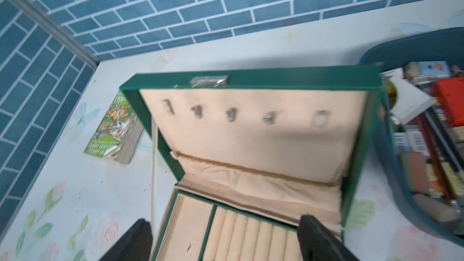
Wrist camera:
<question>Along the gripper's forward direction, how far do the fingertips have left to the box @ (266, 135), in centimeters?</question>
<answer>11 centimeters in the pointing direction.</answer>
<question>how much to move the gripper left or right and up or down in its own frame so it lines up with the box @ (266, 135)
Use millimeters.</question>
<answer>Go 47 millimeters right and 21 millimeters down.</answer>
